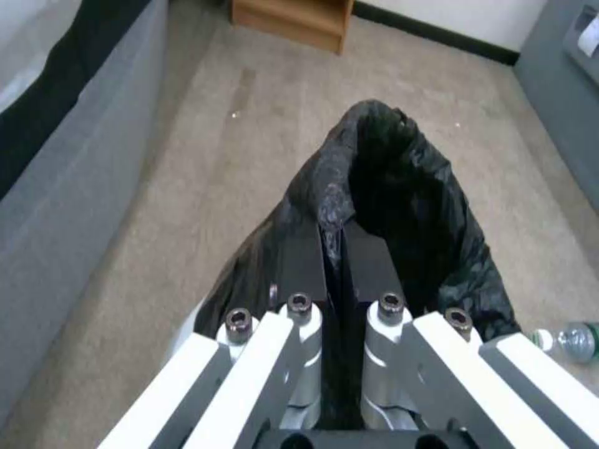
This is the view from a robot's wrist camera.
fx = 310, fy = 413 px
From where the camera is, is point (440,132) the more distant one compared to point (299,234)?
A. No
B. Yes

B. Yes

Point (350,296) to point (516,169), how far?
A. 299 mm
B. 156 mm
C. 1095 mm
D. 572 mm

C. 1095 mm

So how far away from us is point (516,169) in this picture?
A. 309 mm
B. 451 mm
C. 657 mm
D. 957 mm

D. 957 mm

Depth reading at point (350,296)?
A. 53 mm
B. 95 mm

B. 95 mm

depth of point (281,122)
A. 838 mm
B. 1634 mm

A. 838 mm

Does the camera see point (319,279) at a greater distance than point (552,108)?
A. No
B. Yes

A. No

